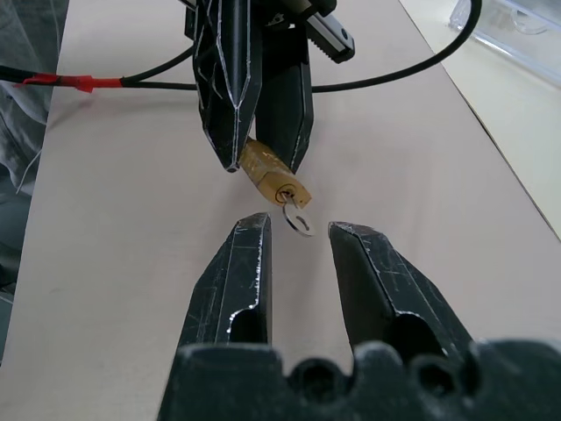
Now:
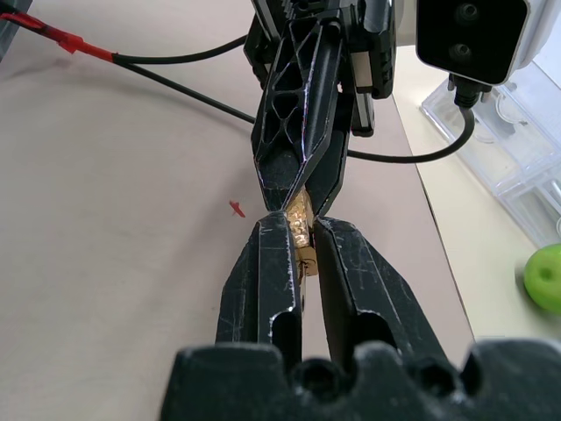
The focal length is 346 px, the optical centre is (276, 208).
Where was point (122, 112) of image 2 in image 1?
[142, 128]
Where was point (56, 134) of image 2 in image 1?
[93, 163]
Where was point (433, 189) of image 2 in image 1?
[481, 105]
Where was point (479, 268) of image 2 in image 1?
[557, 175]
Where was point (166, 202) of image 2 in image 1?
[195, 194]
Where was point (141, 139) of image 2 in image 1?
[163, 146]
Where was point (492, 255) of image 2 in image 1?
out of view
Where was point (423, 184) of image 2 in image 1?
[468, 103]
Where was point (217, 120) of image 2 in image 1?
hidden
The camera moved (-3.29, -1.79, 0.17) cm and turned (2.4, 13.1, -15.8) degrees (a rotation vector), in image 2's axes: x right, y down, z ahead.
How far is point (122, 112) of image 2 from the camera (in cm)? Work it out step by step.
Same point in image 1: (142, 128)
Lens distortion: small
With the camera's turn undone = (142, 128) rotated by (-2.4, -13.1, 15.8) degrees = (73, 86)
Parallax in x = 73 - 122 = -49 px
Pixels from centre = 73 - 276 = -203 px
Depth = (focal length × move right - pixels from centre × move ahead) / parallax = (346 × (-3.29) - (-203) × 0.17) / (-49) = (-1138.34 - (-34.51)) / (-49) = -1103.83 / (-49) = 22.5 cm
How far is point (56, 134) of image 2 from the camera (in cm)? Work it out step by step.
Same point in image 1: (93, 163)
Lens distortion: small
With the camera's turn undone = (93, 163) rotated by (-2.4, -13.1, 15.8) degrees = (1, 104)
Parallax in x = 1 - 56 = -55 px
Pixels from centre = 1 - 276 = -275 px
Depth = (focal length × move right - pixels from centre × move ahead) / parallax = (346 × (-3.29) - (-275) × 0.17) / (-55) = (-1138.34 - (-46.75)) / (-55) = -1091.59 / (-55) = 19.8 cm
